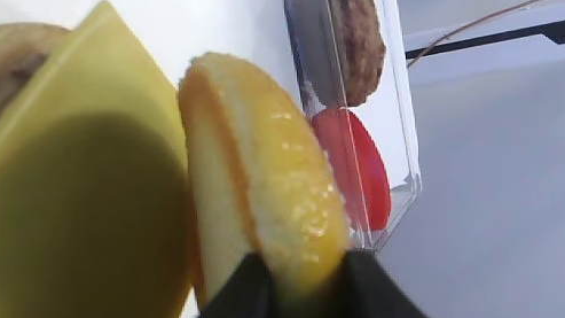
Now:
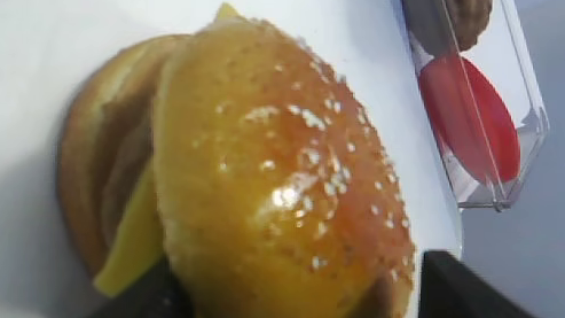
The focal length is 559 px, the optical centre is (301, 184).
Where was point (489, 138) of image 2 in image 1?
[365, 190]
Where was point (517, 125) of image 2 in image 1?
[392, 182]
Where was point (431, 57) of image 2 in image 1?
[323, 107]
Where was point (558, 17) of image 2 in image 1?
[451, 97]
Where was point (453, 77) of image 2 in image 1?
[339, 128]
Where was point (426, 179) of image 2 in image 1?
hidden
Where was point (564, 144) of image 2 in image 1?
[444, 212]
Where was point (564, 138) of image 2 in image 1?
[444, 207]
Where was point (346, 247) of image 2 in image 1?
moved
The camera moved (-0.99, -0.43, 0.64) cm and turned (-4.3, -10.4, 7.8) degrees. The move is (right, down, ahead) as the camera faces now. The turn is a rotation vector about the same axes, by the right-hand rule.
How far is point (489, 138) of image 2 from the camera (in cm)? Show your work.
Match in image 1: (365, 190)
Lens distortion: small
With the camera's turn undone = (365, 190) rotated by (4.3, 10.4, -7.8) degrees = (469, 131)
Parallax in x = 469 - 489 = -20 px
Pixels from centre = 469 - 301 = 168 px
Depth = (focal length * move right - pixels from centre * move ahead) / parallax = (559 * (-0.99) - 168 * 0.64) / (-20) = (-553.41 - 107.52) / (-20) = -660.93 / (-20) = 33.0 cm
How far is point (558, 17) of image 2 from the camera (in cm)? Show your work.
Match in image 1: (451, 97)
Lens distortion: small
With the camera's turn undone = (451, 97) rotated by (4.3, 10.4, -7.8) degrees = (552, 17)
Parallax in x = 552 - 558 = -6 px, too small to triangulate
Estimated depth: about 152.2 cm
